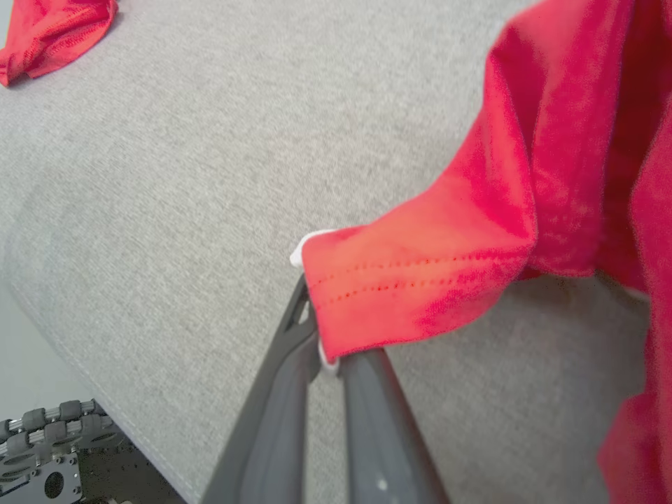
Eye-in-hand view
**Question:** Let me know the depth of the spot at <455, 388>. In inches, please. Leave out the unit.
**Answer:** 5.2

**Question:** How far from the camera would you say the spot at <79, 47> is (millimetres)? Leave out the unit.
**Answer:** 282

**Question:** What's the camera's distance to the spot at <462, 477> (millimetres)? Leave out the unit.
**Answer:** 124

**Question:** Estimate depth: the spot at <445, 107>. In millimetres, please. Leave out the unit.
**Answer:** 178

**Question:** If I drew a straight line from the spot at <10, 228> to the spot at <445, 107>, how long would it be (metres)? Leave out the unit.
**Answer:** 0.310

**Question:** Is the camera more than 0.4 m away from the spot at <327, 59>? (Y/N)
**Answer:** N

